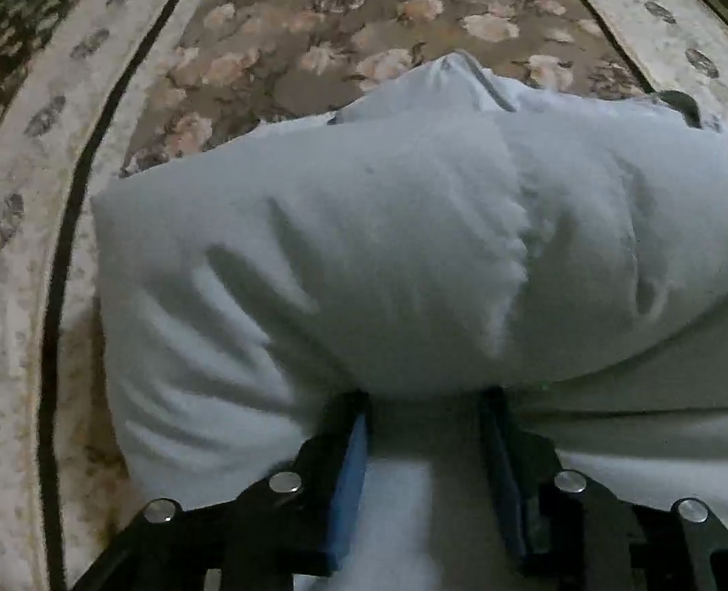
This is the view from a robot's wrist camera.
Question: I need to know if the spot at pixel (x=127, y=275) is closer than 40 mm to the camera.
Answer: no

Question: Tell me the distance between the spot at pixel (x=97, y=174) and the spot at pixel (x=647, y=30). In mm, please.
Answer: 510

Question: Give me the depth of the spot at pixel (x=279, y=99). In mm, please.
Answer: 237

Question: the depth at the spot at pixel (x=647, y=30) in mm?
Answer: 296

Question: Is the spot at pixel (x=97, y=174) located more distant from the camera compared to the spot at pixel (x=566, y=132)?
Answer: yes

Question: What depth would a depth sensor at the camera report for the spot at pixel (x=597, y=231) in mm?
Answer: 86

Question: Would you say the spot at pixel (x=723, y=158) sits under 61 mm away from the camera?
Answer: no

